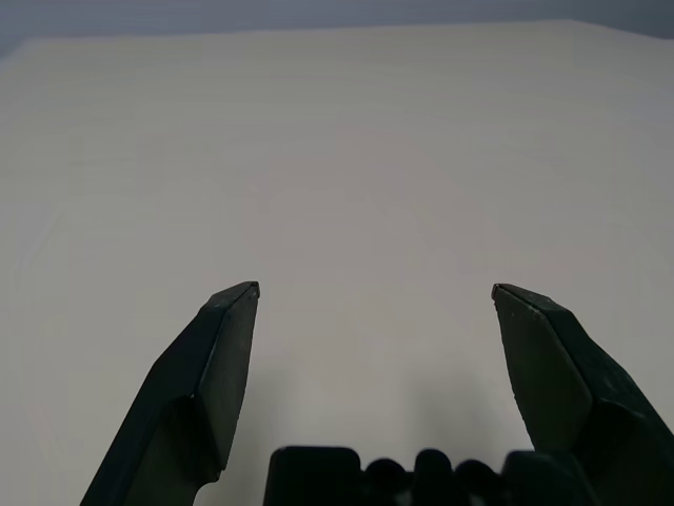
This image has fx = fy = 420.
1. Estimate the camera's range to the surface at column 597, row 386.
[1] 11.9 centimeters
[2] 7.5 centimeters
[2] 7.5 centimeters
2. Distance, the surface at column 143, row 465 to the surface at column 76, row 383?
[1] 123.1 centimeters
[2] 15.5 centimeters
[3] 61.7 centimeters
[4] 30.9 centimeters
[2] 15.5 centimeters
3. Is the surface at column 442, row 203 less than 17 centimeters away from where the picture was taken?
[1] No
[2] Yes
[1] No
